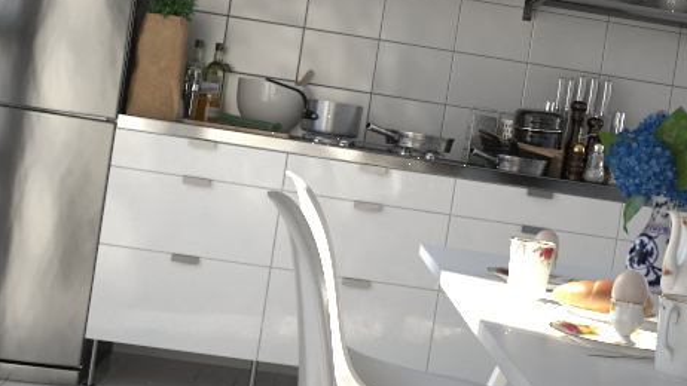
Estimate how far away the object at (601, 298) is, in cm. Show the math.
Endpoints: (554, 289), (654, 305)
Real size ≈ 15.9 cm
Size in the image = √((654 − 554)² + (305 − 289)²) = 101 px
Focal length ≈ 1320 px
Distance from the camera = focal length × real size ÷ size in the image = 1320 × 15.9 ÷ 101 = 207.8 cm
